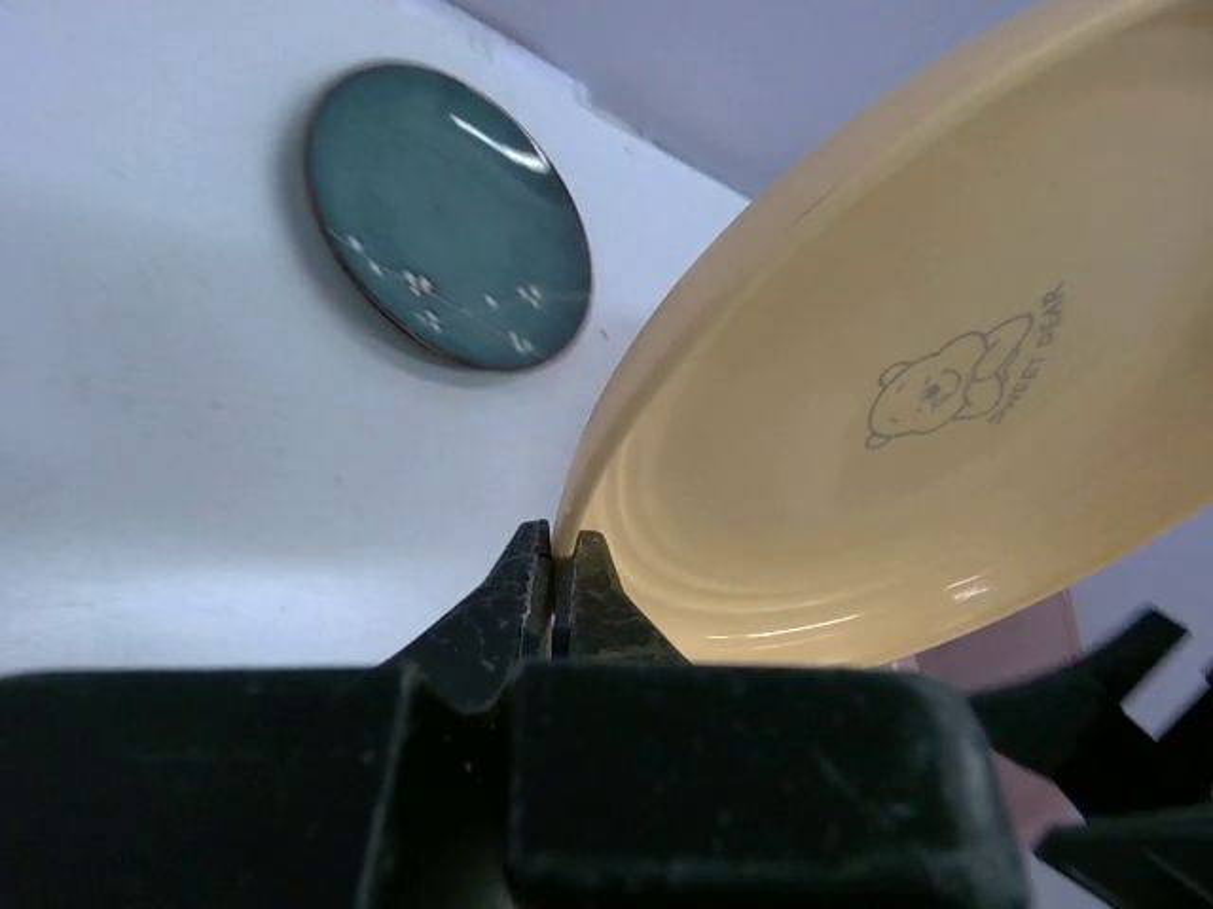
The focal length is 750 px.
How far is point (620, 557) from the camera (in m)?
0.163
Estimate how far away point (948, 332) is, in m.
0.152
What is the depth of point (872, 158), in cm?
9.3
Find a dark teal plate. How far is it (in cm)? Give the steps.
Position in the image: (448, 216)
Edges: (325, 94), (571, 339)
Size in the image = √((571 − 325)² + (339 − 94)²) = 347 px
Actual size ≈ 20.8 cm
Depth = focal length × actual size ÷ size in the image = 750 × 20.8 ÷ 347 = 45.0 cm
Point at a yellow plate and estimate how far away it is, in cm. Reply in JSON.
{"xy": [920, 392], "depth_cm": 16.5}
